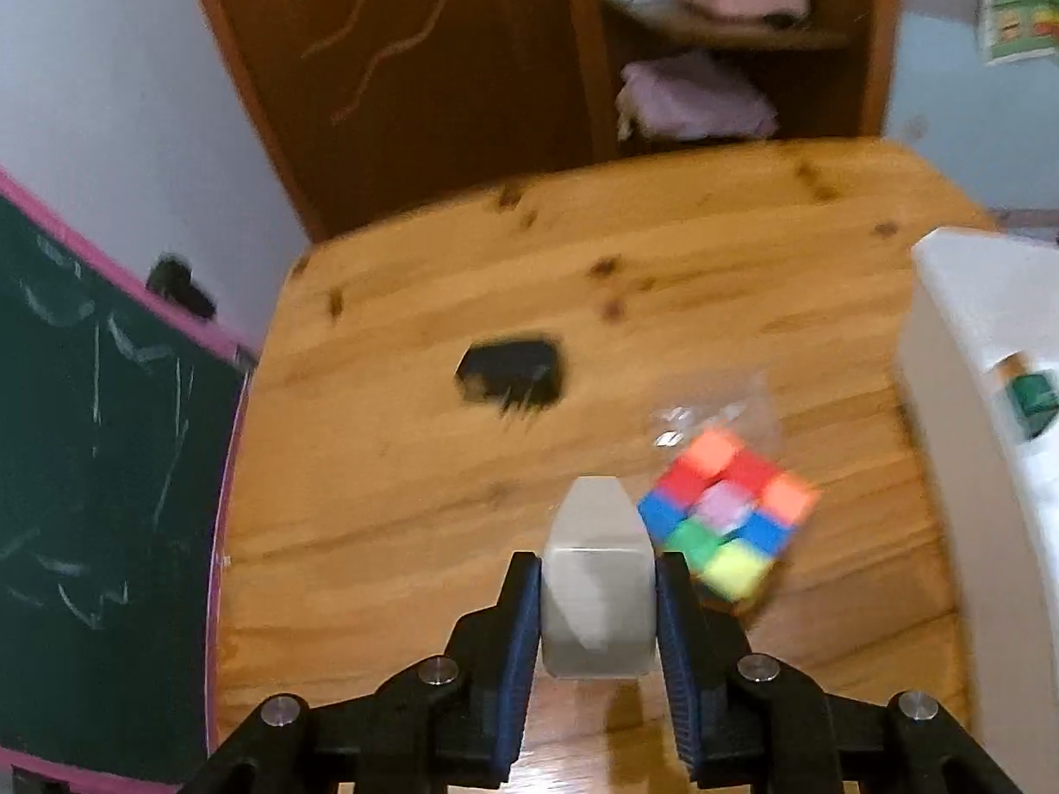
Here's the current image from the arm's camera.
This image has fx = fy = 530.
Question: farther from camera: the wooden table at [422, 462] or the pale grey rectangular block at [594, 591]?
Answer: wooden table

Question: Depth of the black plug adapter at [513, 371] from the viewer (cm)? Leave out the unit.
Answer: 29.5

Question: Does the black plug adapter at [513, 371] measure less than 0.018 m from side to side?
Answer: No.

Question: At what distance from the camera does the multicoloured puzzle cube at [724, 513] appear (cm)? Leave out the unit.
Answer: 19.8

